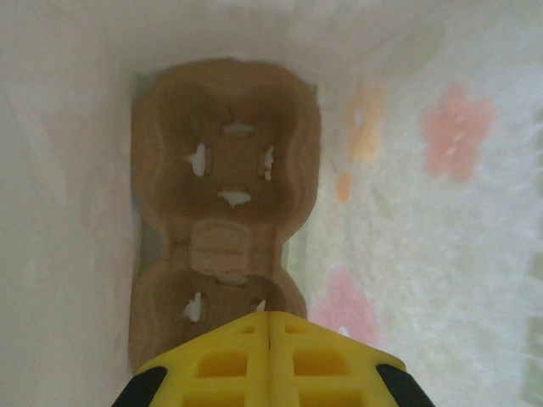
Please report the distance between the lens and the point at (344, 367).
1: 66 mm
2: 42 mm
1
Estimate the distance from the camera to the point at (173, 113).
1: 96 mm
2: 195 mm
2
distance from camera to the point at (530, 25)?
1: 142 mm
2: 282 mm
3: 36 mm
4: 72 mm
4
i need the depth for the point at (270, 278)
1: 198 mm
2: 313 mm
1
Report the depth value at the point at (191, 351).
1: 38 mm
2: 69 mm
2
